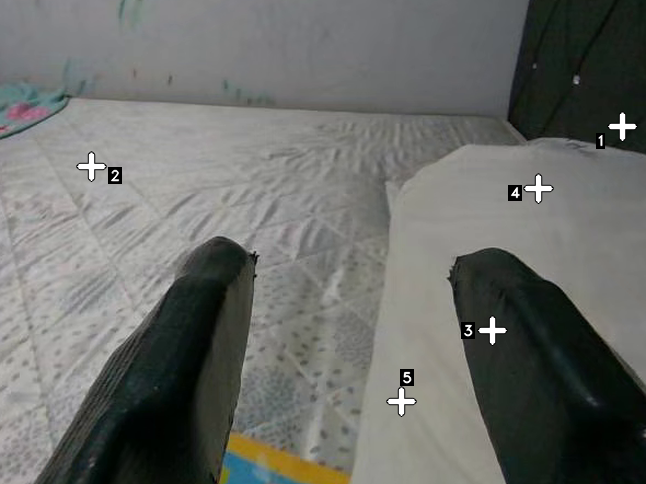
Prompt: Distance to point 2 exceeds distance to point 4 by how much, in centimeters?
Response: approximately 50 cm

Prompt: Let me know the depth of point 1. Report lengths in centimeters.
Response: approximately 63 cm

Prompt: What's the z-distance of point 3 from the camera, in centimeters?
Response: approximately 8 cm

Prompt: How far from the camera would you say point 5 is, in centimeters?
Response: approximately 23 cm

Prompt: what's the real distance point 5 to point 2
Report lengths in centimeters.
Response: approximately 81 cm

